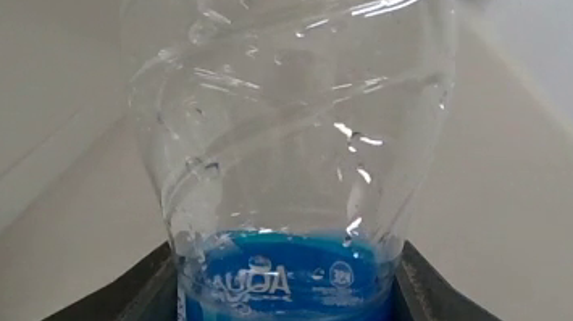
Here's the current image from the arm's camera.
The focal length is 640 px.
What depth would a depth sensor at the camera report for the bottle at x=288, y=163 (inches)? No need to be exact. Answer in JSON.
Answer: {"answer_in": 6}
